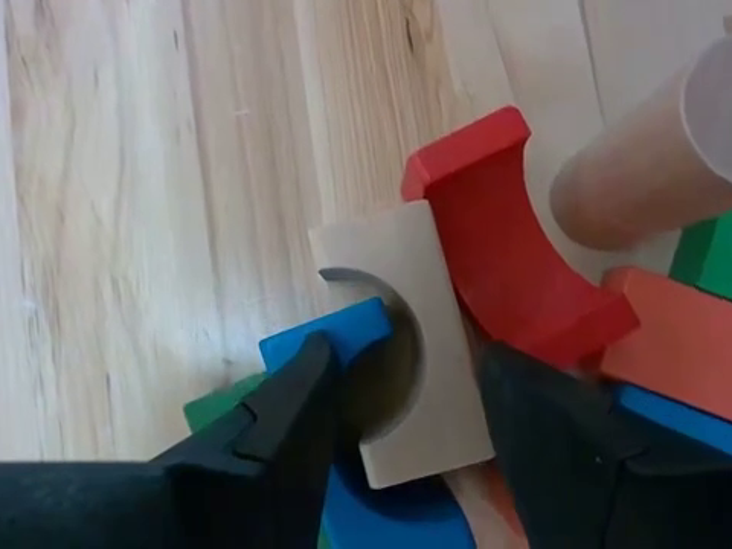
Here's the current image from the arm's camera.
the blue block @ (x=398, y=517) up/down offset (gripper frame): Down: 1.9 cm.
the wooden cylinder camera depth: 7.6 cm.
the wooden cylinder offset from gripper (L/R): Right: 4.8 cm.
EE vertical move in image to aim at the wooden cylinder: Up.
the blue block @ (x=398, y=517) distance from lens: 9.3 cm.
